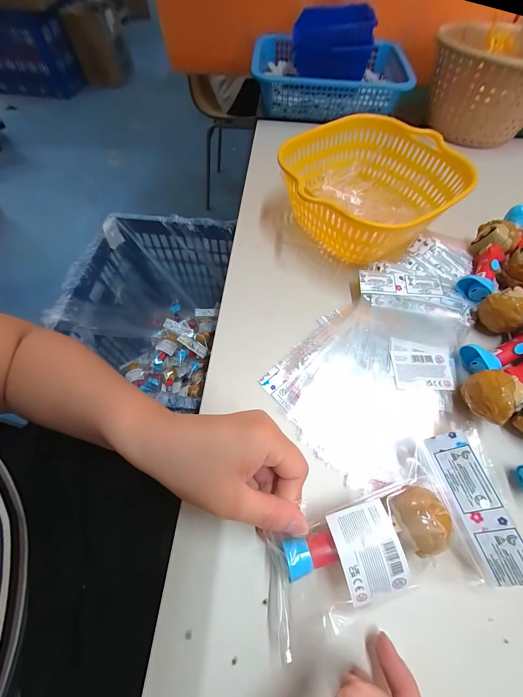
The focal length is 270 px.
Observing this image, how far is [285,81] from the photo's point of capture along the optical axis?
486 mm

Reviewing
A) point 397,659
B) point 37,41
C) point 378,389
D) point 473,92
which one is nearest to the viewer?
point 397,659

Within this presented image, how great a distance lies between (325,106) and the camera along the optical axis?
20.67 inches

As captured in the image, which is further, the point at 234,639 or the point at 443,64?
the point at 443,64

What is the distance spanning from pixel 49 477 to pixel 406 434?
0.440 meters

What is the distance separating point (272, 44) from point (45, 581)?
1002 mm

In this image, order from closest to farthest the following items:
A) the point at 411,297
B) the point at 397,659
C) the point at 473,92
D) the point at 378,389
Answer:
the point at 397,659
the point at 378,389
the point at 411,297
the point at 473,92

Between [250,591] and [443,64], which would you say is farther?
[443,64]

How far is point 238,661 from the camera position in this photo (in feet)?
0.559

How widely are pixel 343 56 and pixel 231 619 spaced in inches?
31.74

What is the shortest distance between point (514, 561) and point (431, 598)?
0.203 feet

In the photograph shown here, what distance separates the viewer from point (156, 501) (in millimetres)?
376

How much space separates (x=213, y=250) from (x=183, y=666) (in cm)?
97.2

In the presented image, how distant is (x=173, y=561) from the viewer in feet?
0.643

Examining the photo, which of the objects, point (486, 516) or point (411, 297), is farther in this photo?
point (411, 297)

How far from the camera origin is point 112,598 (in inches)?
12.37

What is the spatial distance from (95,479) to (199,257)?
2.626 ft

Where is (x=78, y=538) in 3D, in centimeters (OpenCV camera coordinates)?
(-23.6, 24.7, 33.9)

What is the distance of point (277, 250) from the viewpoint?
366 millimetres

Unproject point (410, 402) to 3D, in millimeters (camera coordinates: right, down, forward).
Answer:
(144, 53, 250)

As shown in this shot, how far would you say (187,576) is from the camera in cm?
19.2

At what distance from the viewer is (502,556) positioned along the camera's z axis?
17.2 cm

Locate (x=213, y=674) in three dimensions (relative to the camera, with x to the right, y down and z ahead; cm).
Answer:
(-3.2, 21.7, 16.8)
